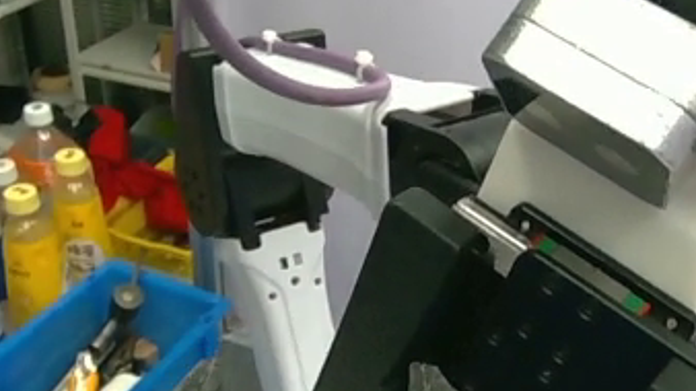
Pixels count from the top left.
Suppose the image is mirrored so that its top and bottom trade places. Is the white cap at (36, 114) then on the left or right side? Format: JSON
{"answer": "left"}

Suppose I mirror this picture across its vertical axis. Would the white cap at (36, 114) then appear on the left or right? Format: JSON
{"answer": "right"}

